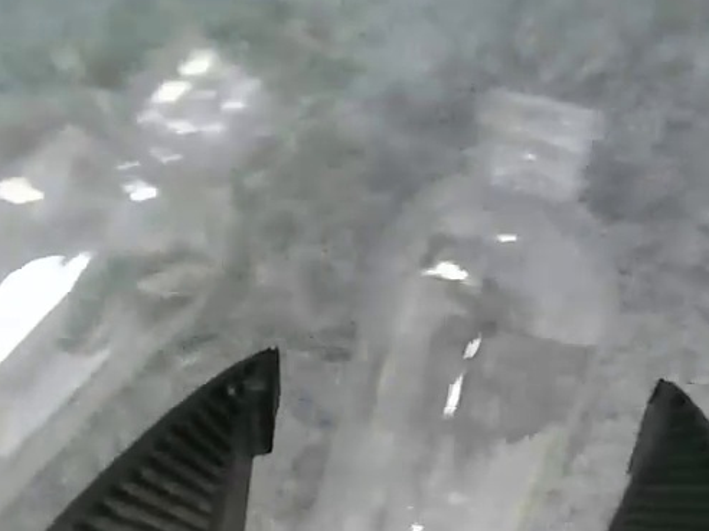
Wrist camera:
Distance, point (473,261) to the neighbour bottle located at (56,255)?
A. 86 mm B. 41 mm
A
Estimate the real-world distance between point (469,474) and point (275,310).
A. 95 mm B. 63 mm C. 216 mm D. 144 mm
B
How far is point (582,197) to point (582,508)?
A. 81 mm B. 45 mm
A
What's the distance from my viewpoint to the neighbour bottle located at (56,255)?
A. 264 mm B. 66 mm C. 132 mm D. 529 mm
C
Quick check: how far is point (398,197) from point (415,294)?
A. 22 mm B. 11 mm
A
